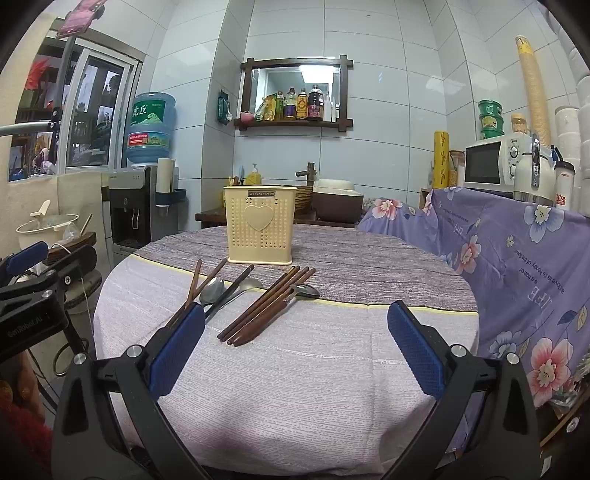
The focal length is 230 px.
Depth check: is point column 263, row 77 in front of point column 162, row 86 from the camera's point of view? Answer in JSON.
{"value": false}

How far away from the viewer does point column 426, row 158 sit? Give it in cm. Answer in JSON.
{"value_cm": 127.2}

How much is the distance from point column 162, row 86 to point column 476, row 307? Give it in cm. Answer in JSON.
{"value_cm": 174.0}

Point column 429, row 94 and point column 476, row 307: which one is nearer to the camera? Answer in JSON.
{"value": "point column 476, row 307"}

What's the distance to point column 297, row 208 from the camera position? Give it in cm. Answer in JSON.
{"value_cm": 111.0}

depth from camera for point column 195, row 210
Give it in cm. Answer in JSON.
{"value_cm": 116.0}

